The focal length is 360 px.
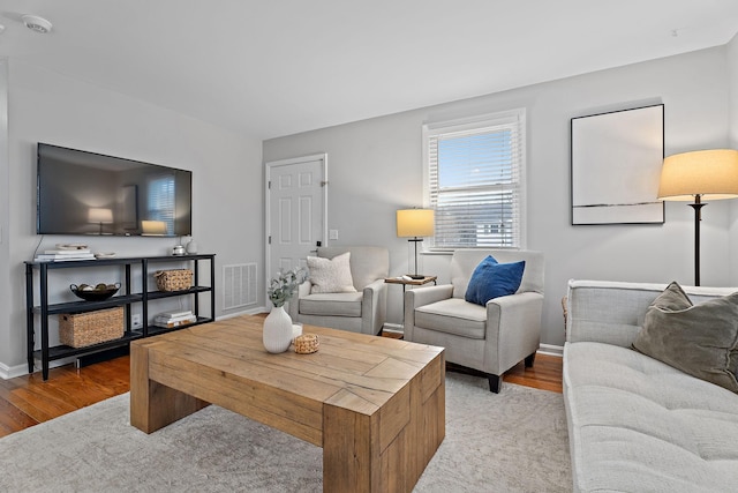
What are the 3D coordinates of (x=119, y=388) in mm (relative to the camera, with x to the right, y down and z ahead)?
(-1682, 956, 2424)

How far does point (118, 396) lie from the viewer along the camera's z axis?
228 cm

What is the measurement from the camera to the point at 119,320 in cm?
300

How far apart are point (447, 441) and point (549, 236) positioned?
2089 millimetres

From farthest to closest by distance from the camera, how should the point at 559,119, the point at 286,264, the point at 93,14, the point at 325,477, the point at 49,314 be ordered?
1. the point at 286,264
2. the point at 559,119
3. the point at 49,314
4. the point at 93,14
5. the point at 325,477

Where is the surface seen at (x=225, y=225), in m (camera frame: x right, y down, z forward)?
(-1.74, -0.25, 4.37)

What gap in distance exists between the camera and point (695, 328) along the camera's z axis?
1.47 m

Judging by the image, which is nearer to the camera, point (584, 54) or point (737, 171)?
point (737, 171)

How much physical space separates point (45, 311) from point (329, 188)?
279 centimetres

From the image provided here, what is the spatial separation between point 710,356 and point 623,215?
5.62 ft

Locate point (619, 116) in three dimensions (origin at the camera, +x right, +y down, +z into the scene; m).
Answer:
(1.97, -1.02, 2.82)

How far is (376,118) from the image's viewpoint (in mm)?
3982

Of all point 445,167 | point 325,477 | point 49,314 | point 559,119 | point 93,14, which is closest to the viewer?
point 325,477

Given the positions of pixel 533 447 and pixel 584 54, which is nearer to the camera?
pixel 533 447

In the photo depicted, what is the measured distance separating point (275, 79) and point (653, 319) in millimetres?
3087

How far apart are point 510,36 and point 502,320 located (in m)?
1.89

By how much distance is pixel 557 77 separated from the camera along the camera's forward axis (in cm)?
303

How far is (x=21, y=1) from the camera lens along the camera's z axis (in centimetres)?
203

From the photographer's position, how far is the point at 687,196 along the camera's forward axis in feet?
8.04

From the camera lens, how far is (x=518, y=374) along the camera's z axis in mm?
2643

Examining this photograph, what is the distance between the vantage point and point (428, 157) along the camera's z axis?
3.68 m

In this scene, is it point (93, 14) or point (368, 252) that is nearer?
point (93, 14)

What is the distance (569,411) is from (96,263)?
10.8ft
